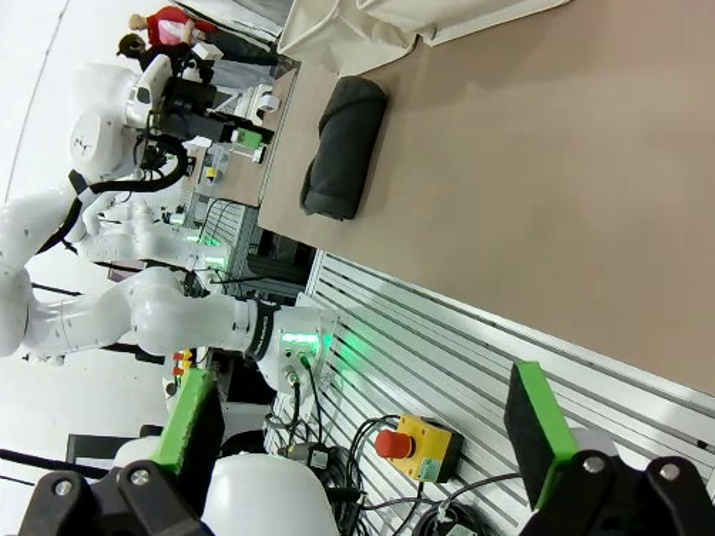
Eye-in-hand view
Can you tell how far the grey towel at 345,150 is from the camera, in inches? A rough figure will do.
28 inches

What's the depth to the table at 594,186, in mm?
388 millimeters

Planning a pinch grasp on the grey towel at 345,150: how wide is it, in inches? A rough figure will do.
3 inches

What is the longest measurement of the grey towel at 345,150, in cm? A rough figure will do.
21 centimeters

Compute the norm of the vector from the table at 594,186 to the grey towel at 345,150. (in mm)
402 millimeters

